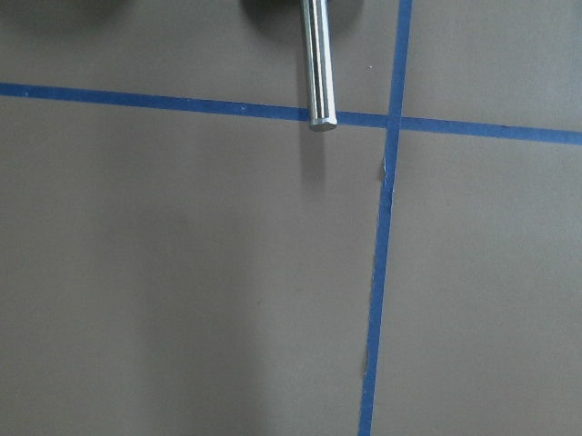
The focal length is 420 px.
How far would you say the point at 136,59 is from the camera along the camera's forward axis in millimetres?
327

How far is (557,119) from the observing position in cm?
33.1

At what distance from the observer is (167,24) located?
1.070 feet

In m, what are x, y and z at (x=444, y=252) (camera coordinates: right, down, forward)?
(0.121, 0.029, 0.334)

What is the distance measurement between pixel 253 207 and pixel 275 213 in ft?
0.061

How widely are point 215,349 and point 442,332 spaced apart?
0.597 feet

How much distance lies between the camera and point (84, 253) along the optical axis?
1.092 ft

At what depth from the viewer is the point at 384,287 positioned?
1.099 ft

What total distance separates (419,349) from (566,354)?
119mm

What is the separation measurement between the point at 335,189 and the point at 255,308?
114 mm

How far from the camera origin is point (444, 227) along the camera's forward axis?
333mm

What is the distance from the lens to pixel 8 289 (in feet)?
1.095

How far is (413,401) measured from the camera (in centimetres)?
33.8

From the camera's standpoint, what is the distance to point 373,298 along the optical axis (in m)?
0.335

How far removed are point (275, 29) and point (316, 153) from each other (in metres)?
0.102

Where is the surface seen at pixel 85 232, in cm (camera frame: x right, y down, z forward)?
(-16.3, 1.3, 33.2)

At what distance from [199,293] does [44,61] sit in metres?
0.219

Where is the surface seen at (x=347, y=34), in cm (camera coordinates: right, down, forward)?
(4.3, -14.2, 32.7)
